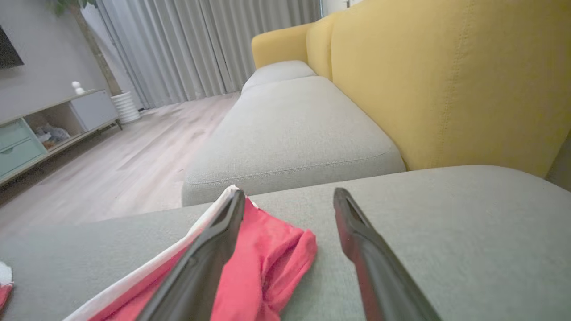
<question>Tell me if pixel [106, 17] is farther away than pixel [471, 192]. (Y/N)</question>
<answer>Y</answer>
<question>From where this photo was taken, how far away is pixel [158, 127]? Give it in m. Tell me briefly.</question>
<answer>I'd estimate 2.397 m.</answer>
<question>Tell me how much more distant pixel [351, 33] is than pixel [88, 230]. Give it in m. Tell me briefly.</question>
<answer>Roughly 0.488 m farther from the camera.</answer>
<question>Work out how far pixel [279, 210] is from the camera's viewpoint. Give it in m. Tell me briefly.</question>
<answer>Around 0.325 m.</answer>
<question>What distance separates pixel [291, 281] from the camera? Give it in m. Tell me briefly.</question>
<answer>Somewhere near 0.198 m.</answer>
<question>Please give distance of pixel [291, 281] from pixel [471, 192]. Give it in m. Tell me briefly.</question>
<answer>Estimated: 0.280 m.</answer>
<question>I'm wondering how far pixel [279, 210] is from pixel [106, 17]. Give it in m. Tell me briefly.</question>
<answer>Around 4.109 m.</answer>
<question>how far is it pixel [88, 230] to pixel [351, 33]
Give it in m. Tell me briefly.</question>
<answer>About 1.030 m.</answer>
